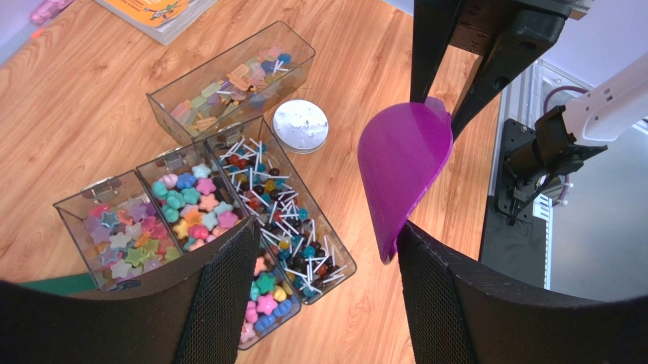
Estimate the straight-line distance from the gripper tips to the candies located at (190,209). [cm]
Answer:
30.1 cm, roughly.
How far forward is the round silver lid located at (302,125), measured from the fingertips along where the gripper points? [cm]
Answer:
The round silver lid located at (302,125): 30.4 cm.
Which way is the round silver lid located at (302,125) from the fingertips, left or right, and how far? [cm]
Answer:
Maybe 4.1 cm to the left.
